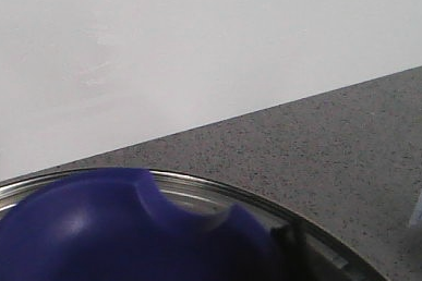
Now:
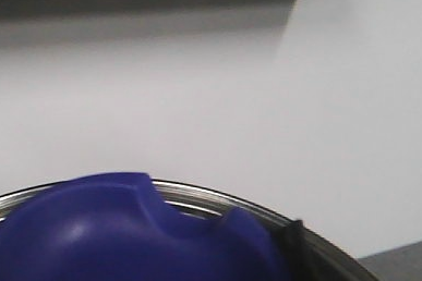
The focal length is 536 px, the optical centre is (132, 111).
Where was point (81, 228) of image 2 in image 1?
moved
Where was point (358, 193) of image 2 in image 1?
[304, 28]
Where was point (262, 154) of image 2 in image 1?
out of view
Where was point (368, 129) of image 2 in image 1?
out of view
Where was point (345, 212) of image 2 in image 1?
[288, 51]
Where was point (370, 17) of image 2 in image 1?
out of view
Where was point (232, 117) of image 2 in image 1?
out of view
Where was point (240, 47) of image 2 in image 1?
out of view
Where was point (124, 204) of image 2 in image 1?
moved
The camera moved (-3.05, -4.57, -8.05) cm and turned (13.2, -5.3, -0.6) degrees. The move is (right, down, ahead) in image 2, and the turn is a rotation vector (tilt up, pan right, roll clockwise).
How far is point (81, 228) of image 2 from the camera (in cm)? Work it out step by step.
Same point in image 1: it moved, so can't triangulate
Estimated depth ≈ 11.4 cm
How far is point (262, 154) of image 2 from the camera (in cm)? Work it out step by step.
Same point in image 1: out of view, so can't triangulate
Estimated depth ≈ 49.3 cm
